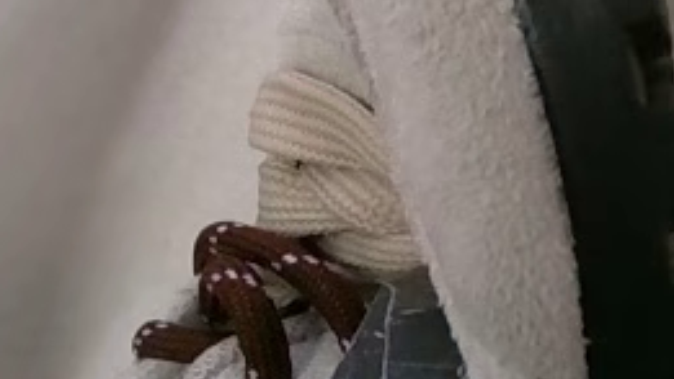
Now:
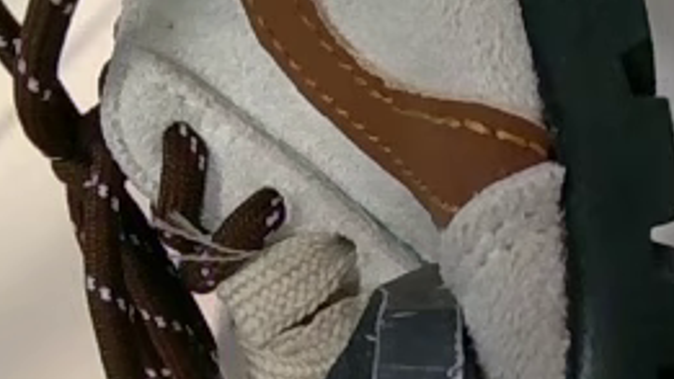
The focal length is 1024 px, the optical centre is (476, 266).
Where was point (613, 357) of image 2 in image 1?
moved
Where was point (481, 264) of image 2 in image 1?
moved
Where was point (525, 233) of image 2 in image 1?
moved
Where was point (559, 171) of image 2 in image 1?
moved
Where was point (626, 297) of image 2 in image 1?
moved
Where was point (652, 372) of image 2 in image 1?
on the gripper
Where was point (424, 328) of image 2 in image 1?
on the gripper
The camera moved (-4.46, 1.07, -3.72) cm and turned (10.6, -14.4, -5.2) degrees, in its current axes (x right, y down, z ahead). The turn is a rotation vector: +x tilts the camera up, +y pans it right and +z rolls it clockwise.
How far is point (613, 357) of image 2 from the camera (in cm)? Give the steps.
Same point in image 1: it moved, so can't triangulate
Depth by eye ≈ 7.6 cm
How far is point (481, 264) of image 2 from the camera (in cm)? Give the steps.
Same point in image 1: it moved, so can't triangulate
Depth by eye ≈ 8.3 cm
